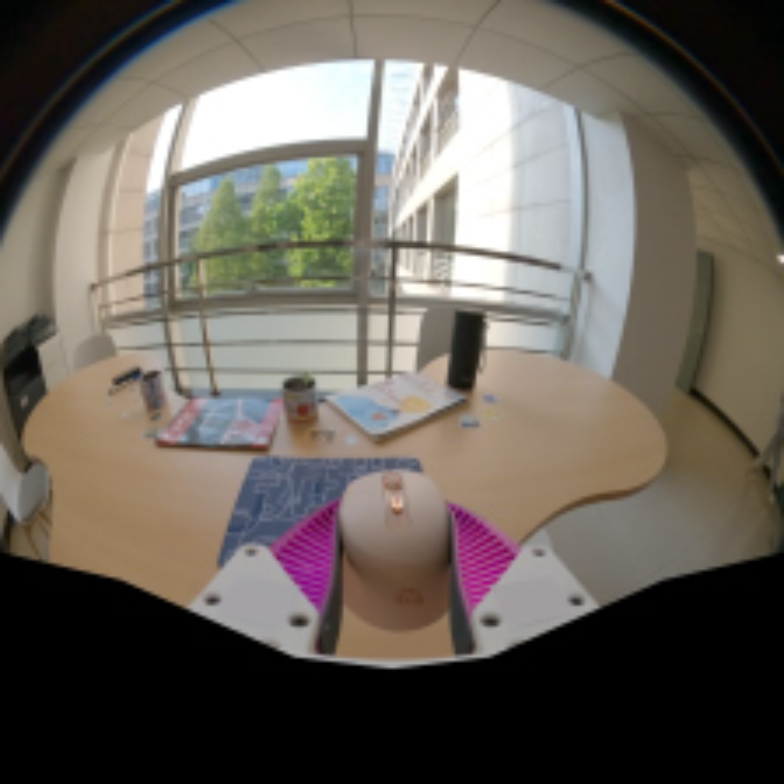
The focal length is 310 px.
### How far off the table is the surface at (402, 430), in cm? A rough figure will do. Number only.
0

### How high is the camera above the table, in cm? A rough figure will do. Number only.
35

